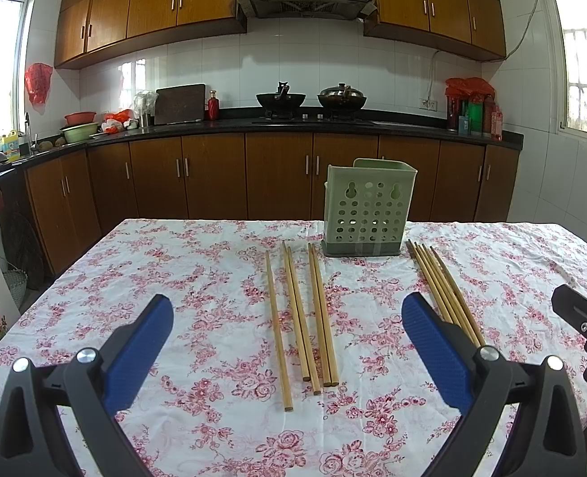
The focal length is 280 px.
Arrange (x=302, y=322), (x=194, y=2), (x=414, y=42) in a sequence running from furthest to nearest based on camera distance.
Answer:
(x=414, y=42), (x=194, y=2), (x=302, y=322)

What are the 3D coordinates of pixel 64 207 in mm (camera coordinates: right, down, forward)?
(-1431, -166, 1276)

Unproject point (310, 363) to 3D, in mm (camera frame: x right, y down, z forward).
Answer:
(16, 119, 242)

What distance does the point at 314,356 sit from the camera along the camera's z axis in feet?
0.836

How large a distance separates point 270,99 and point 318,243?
4.433 ft

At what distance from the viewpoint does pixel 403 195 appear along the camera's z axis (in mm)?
387

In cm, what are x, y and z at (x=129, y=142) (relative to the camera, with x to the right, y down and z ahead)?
(-102.3, -58.8, 142.6)

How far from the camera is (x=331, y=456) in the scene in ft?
0.521

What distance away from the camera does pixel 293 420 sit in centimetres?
18.9

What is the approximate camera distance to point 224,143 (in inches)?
57.33

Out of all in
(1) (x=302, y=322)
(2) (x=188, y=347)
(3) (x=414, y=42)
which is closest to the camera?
(2) (x=188, y=347)

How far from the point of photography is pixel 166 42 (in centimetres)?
156.1

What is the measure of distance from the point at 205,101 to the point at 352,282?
1958mm

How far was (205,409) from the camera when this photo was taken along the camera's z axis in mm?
192

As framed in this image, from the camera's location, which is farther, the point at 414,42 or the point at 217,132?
the point at 414,42

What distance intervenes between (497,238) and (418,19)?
1677 mm

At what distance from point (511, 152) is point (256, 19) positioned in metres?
2.121

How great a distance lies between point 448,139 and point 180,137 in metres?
1.626

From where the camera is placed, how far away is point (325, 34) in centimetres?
163.2

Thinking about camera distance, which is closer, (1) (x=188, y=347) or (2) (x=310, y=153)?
(1) (x=188, y=347)

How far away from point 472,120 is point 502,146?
376mm

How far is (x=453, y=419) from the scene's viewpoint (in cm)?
17.1

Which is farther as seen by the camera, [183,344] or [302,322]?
[302,322]
